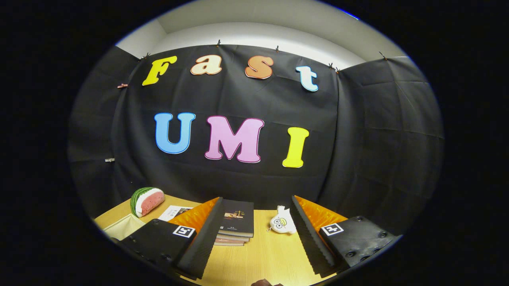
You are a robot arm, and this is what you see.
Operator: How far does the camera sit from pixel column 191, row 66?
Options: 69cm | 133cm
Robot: 69cm
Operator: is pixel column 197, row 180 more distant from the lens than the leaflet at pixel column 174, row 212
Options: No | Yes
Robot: Yes
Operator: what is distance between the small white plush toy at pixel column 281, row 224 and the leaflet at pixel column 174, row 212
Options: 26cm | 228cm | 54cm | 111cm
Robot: 54cm
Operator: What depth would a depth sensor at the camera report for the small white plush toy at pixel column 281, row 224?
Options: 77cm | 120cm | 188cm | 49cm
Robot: 49cm
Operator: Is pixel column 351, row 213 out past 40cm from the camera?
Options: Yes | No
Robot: Yes
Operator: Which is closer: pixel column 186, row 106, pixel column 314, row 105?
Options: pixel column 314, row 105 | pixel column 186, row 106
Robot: pixel column 186, row 106
